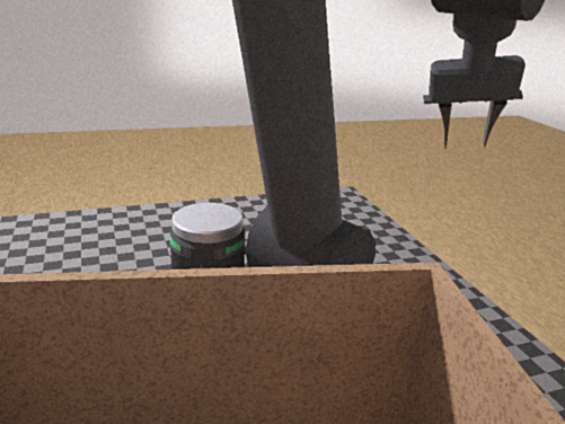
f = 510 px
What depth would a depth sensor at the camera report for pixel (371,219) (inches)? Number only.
35

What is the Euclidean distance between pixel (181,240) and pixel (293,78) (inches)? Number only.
10

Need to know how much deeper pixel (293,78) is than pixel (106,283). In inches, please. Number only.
4

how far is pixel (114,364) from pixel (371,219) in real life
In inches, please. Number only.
25

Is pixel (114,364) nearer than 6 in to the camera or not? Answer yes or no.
no

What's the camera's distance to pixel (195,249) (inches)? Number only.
22

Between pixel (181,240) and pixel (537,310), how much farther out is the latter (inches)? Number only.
67

